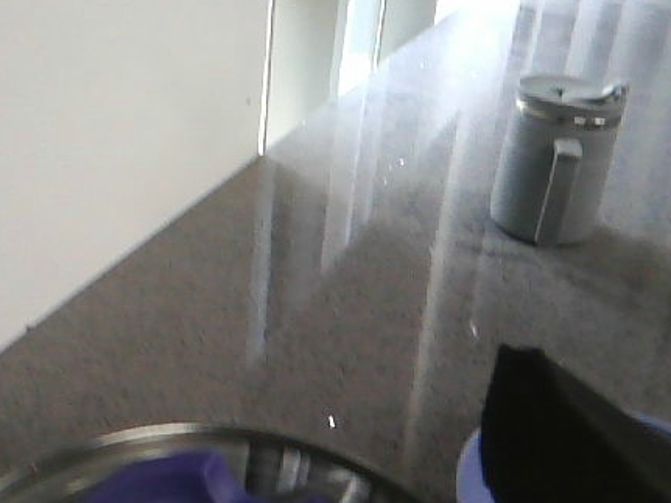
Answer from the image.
Looking at this picture, how long is the grey canister? (Unit: millimeters) Digits only. 146
Camera distance of the grey canister? (Unit: millimeters) Digits only. 610
